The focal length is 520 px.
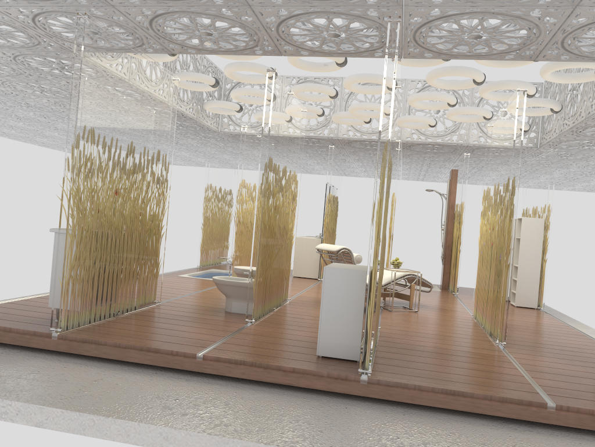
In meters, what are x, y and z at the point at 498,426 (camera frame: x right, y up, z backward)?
(1.33, -1.34, -3.40)

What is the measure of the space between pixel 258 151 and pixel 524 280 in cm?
503

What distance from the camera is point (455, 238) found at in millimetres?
9834

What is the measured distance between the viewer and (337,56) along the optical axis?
5266 mm

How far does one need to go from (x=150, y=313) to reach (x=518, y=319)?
192 inches

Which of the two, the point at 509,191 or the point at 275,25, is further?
the point at 509,191

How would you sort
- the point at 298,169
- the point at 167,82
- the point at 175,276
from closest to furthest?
the point at 167,82 < the point at 298,169 < the point at 175,276

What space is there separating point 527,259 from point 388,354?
498 centimetres

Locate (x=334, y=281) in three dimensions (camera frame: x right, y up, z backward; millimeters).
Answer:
(299, -466, -4111)

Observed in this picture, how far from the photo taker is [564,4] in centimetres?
373

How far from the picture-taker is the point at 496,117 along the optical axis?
20.7 ft

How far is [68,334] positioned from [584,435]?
3860mm

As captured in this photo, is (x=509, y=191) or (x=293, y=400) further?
(x=509, y=191)

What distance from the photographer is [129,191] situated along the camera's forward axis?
5.05 metres

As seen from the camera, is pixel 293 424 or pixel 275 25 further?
pixel 275 25

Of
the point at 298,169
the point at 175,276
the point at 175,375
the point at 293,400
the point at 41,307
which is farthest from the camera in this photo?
the point at 175,276

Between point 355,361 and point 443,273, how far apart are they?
6614 millimetres

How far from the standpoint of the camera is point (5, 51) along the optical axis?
6101mm

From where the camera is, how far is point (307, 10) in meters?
4.20

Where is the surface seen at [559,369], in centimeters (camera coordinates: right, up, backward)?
(224, -125, -440)

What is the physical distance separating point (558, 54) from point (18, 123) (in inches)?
443

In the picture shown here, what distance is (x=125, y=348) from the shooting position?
13.2ft

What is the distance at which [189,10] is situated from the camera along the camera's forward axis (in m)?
4.42
